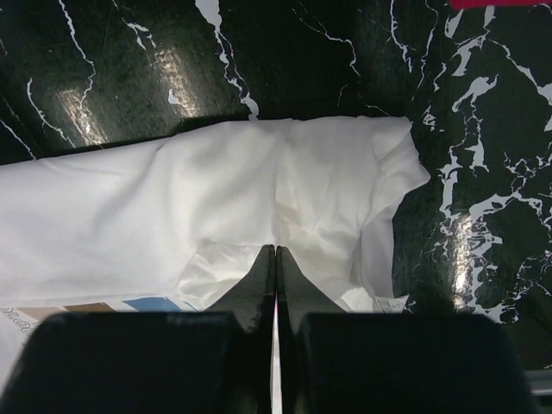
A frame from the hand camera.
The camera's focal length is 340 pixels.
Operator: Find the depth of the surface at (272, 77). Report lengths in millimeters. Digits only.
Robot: 169
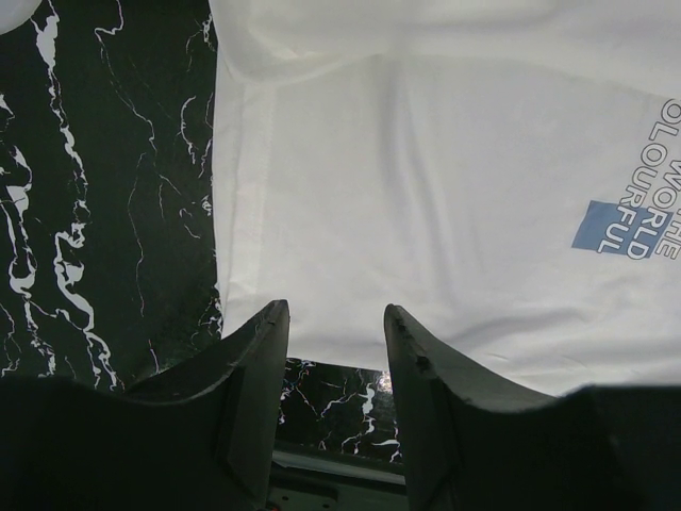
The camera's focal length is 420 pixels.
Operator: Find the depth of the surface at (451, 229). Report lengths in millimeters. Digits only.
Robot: 262
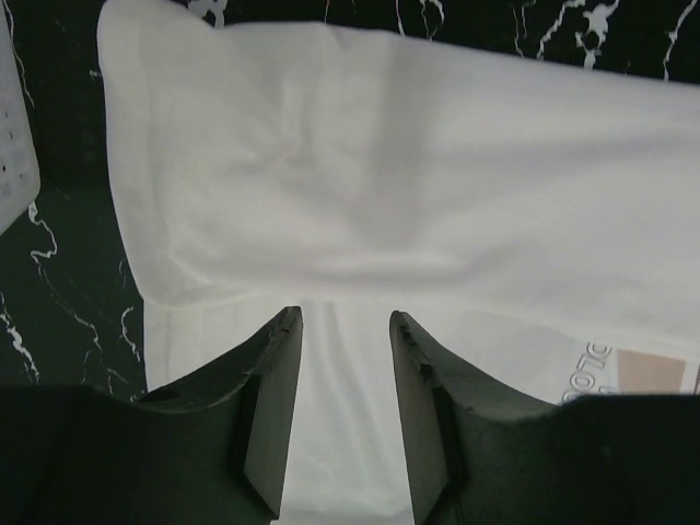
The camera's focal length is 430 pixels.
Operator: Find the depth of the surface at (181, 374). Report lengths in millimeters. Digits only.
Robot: 264
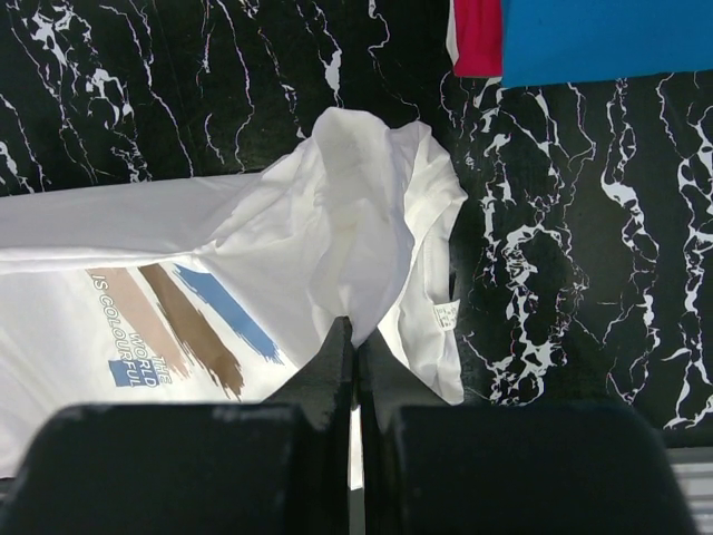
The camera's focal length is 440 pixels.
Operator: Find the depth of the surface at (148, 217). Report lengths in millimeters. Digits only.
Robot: 356
